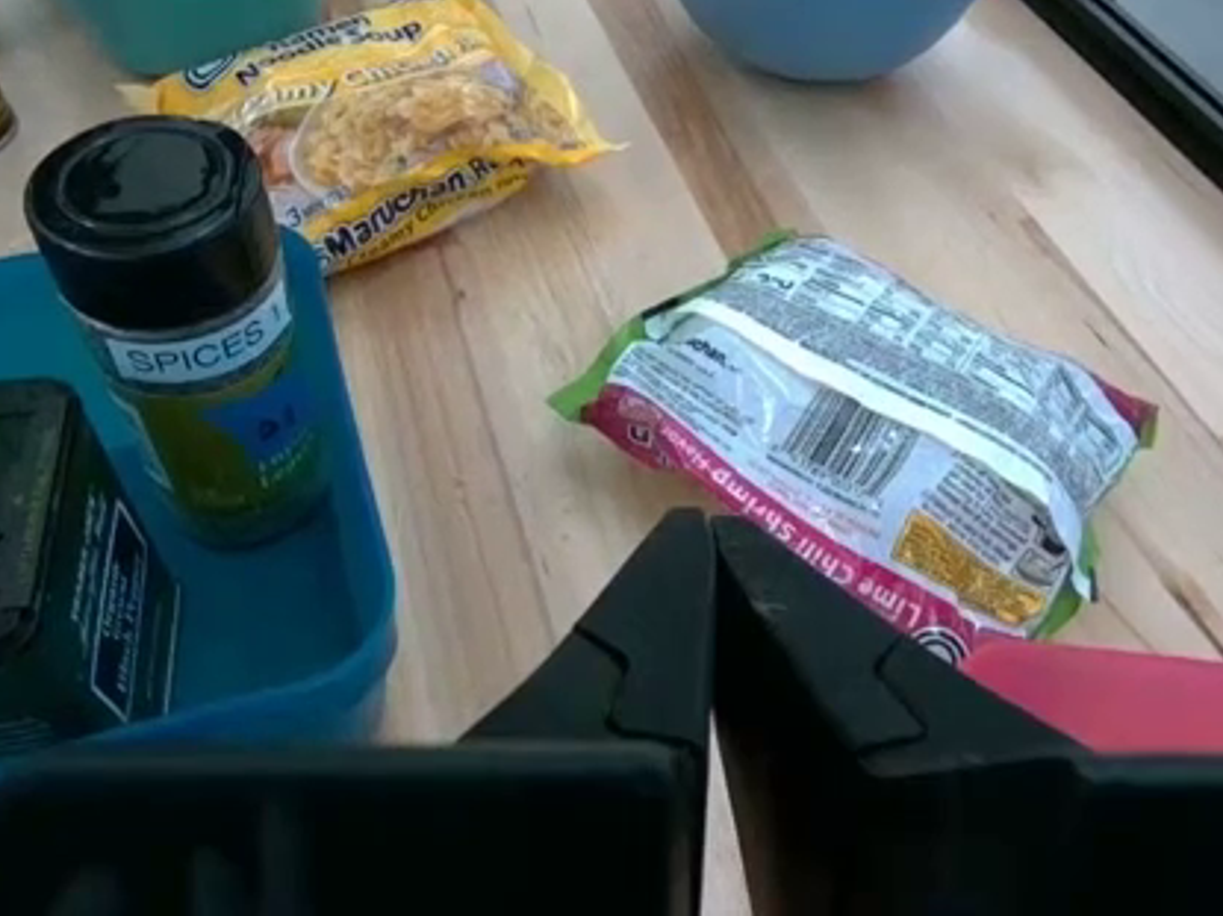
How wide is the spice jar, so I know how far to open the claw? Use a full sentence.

The spice jar measures 4.1 centimeters across.

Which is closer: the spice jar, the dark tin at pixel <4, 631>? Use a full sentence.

Measured from the camera, the closer of the spice jar and the dark tin at pixel <4, 631> is the dark tin.

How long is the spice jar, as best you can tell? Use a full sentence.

Based on the photo, the length of the spice jar is estimated at 10.6 centimeters.

